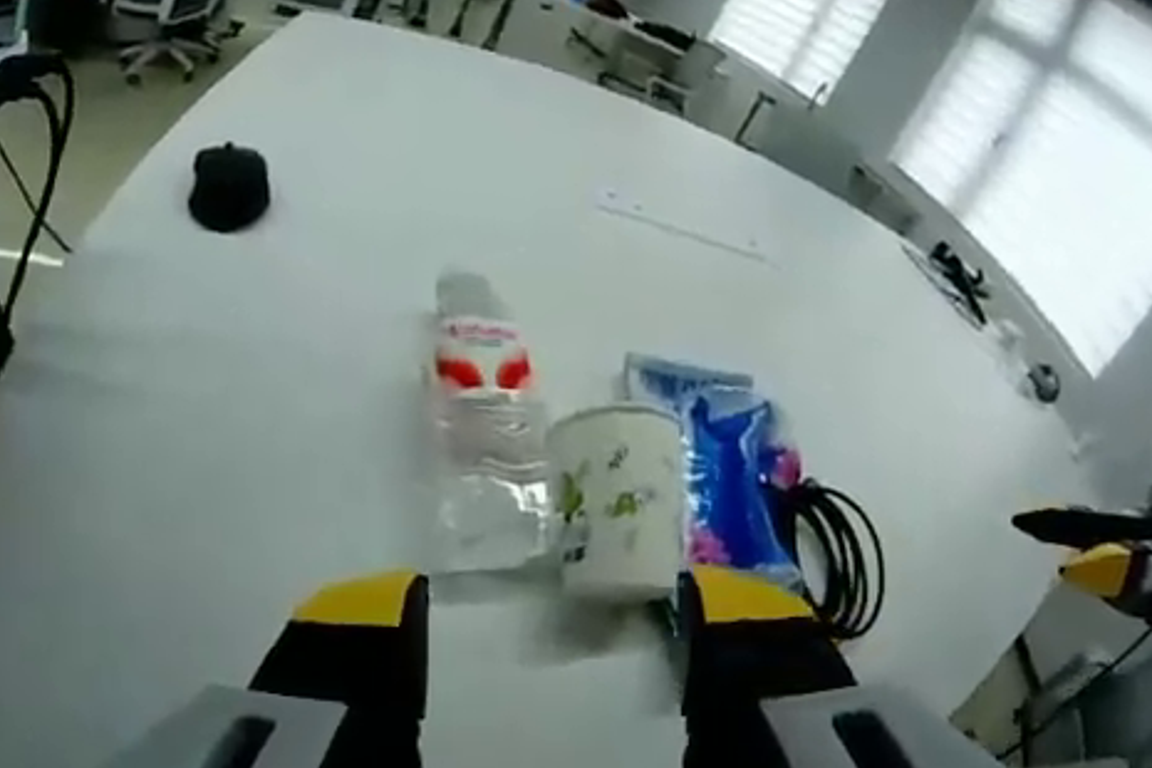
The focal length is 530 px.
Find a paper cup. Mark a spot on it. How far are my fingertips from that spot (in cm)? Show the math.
Where the fingertips would meet: pixel (542, 548), depth ≈ 12.4 cm
Paper cup: pixel (615, 459), depth ≈ 22.3 cm
Ahead = object depth − fingertip depth = 22.3 − 12.4 = 9.9 cm
Right of the fingertips ≈ 3.0 cm
Down from the fingertips ≈ -0.2 cm
Distance = √(ahead² + right² + down²) = √(9.9² + 3.0² + (-0.2)²) = 10.3 cm
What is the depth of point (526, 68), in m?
0.923
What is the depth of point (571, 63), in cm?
316.8
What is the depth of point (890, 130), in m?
2.514
